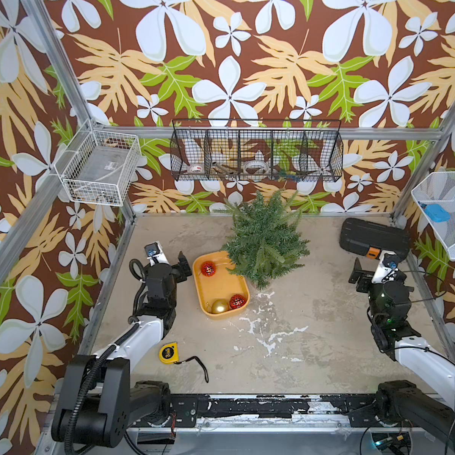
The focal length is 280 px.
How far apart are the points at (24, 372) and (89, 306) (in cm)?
31.5
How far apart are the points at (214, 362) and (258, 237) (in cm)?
40.3
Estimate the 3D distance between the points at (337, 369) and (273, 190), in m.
0.712
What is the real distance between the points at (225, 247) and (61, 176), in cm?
48.2
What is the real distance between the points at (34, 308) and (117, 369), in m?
0.432
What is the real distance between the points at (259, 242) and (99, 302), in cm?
65.4
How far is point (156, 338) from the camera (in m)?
0.606
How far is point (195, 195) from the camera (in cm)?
119.6
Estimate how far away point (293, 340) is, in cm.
88.6
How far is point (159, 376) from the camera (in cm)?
82.2
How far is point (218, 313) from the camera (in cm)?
88.4
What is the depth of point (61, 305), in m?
0.814
